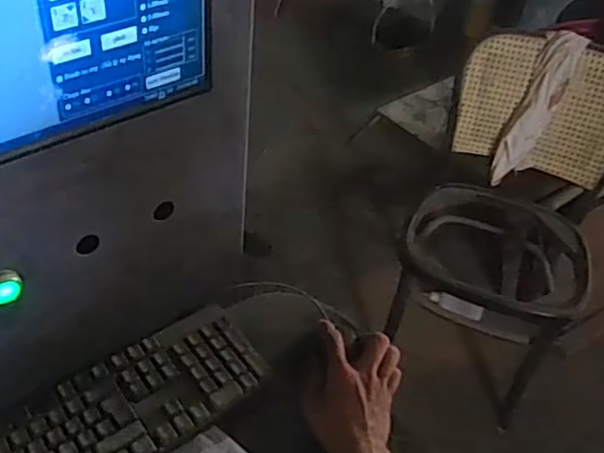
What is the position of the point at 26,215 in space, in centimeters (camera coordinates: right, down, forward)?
(-23.2, -0.9, 51.4)

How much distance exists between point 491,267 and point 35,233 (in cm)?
168.4

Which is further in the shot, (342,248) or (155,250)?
(342,248)

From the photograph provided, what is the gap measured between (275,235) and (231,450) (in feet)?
5.193

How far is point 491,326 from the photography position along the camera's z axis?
6.243 feet

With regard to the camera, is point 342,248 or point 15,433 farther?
point 342,248

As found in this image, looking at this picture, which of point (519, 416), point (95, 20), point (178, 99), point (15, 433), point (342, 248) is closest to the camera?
point (95, 20)

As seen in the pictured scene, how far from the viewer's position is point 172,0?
1.566 ft

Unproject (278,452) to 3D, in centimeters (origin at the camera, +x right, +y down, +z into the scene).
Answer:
(-5.8, 52.0, 150.1)

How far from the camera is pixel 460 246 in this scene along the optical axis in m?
2.070

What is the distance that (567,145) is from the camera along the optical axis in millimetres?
1633

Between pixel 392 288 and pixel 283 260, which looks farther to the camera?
pixel 283 260

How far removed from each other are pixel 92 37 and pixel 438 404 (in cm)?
152.9

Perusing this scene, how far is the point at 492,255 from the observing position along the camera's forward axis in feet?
6.538

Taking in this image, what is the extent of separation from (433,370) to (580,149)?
0.686 m

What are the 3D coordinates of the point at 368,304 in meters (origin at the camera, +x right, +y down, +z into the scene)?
(0.188, 0.220, 1.860)

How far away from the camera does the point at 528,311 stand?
4.901 ft

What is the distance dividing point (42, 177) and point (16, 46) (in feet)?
0.399

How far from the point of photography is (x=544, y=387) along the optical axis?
1.753 meters

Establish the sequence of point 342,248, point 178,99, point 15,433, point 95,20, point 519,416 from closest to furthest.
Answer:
point 95,20 → point 178,99 → point 15,433 → point 519,416 → point 342,248

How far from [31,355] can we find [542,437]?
1.469 meters

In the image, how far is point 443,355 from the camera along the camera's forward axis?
177.1 cm

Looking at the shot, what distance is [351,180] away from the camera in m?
2.173
